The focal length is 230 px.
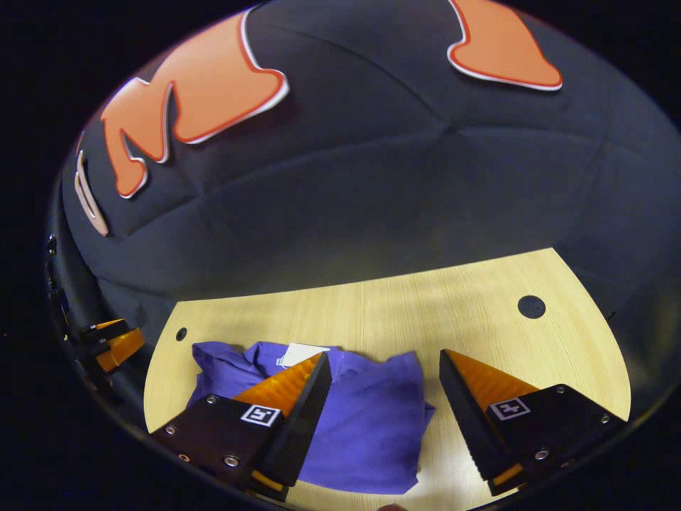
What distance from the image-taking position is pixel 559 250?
335mm

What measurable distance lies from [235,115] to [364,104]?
0.140 meters

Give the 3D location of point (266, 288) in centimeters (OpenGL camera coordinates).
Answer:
(-17.2, -8.3, -50.2)

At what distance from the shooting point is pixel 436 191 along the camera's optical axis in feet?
0.886

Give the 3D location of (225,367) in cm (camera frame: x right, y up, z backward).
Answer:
(-23.4, -23.9, -35.4)

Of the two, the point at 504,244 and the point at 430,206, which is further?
the point at 504,244

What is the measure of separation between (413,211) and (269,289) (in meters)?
0.371

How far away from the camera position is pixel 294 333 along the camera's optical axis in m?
0.411

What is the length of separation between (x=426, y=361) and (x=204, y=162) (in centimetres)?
43.9

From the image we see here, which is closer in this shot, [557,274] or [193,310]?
[557,274]

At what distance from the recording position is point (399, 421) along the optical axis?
8.35 inches

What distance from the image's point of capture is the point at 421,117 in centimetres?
18.7

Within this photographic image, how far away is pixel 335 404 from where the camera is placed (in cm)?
26.0

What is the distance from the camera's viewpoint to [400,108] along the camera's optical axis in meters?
0.182

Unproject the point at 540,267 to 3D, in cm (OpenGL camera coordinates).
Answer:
(39.2, -2.5, -32.6)

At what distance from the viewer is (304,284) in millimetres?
482

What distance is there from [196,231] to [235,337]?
271mm

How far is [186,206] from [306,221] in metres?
0.205

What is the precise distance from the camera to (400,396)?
0.245 m

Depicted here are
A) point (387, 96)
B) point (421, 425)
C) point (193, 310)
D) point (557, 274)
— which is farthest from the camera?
point (193, 310)

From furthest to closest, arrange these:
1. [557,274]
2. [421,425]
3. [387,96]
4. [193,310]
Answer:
[193,310]
[557,274]
[421,425]
[387,96]

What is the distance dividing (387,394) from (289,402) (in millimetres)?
234
